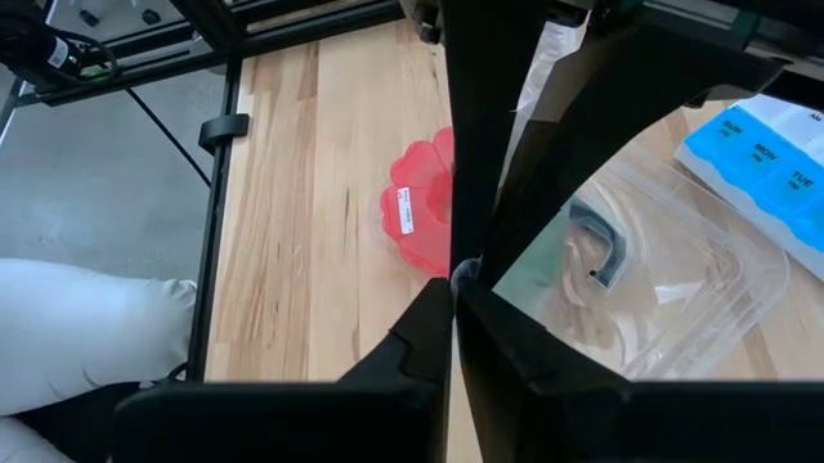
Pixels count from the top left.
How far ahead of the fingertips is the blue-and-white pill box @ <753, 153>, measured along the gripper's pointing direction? 18.5 centimetres
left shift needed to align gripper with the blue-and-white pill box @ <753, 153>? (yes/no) no
